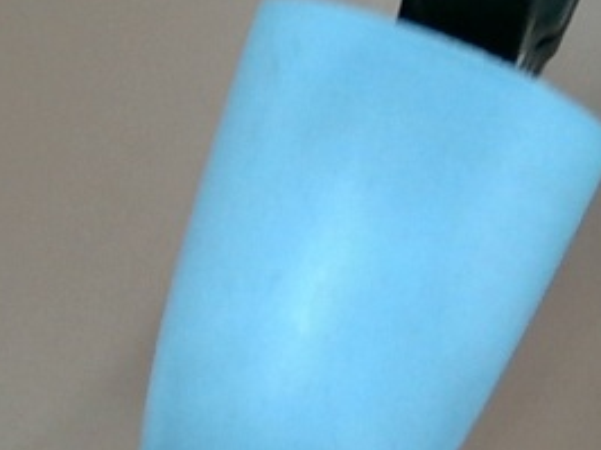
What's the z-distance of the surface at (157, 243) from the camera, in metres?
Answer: 0.624 metres
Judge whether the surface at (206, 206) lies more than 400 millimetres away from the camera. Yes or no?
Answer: no
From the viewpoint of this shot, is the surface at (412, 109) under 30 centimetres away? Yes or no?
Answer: yes
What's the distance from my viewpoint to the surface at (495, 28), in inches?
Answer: 9.2 inches
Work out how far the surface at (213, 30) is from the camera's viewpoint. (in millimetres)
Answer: 647 millimetres
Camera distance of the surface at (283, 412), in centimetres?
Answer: 18.3 centimetres
